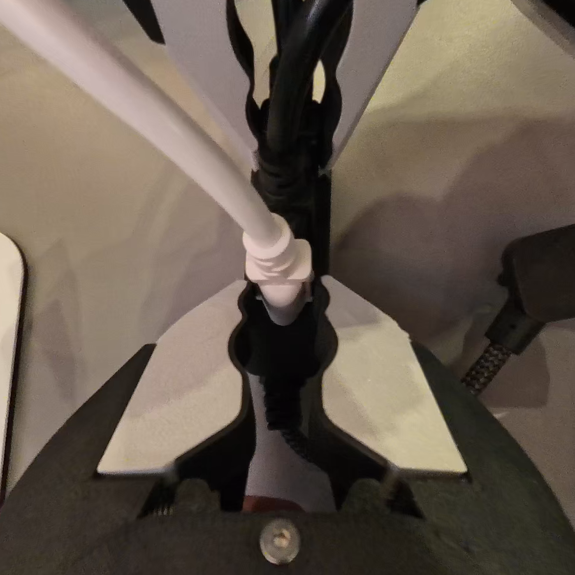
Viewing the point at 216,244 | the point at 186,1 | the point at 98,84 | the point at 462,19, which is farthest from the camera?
the point at 462,19

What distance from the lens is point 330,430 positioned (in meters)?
0.067

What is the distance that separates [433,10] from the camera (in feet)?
0.674

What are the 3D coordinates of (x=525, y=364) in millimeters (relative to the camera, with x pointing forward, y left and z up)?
(156, -111, -37)

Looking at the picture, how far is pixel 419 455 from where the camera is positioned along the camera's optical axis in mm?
62

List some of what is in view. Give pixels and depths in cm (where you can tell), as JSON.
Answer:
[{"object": "black square plug", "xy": [565, 274], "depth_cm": 12.6}, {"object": "braided cable", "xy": [292, 434]}, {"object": "narrow black power strip", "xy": [309, 214], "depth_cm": 12.7}, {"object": "pale table", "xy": [59, 180], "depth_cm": 19.4}]

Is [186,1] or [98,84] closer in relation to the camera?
[98,84]

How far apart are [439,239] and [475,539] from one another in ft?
0.479

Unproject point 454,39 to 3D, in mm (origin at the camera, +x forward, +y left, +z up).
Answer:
(200, -94, 138)

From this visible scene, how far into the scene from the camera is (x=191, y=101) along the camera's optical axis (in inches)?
7.92

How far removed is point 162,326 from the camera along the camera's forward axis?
170 mm

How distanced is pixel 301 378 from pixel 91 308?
120 mm

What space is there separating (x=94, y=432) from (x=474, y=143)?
0.210 m

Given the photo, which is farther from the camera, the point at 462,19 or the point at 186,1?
the point at 462,19

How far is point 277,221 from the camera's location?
0.095 m

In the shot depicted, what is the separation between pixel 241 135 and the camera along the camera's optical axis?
124 mm

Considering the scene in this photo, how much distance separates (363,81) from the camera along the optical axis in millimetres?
114

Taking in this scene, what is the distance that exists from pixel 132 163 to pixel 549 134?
227mm
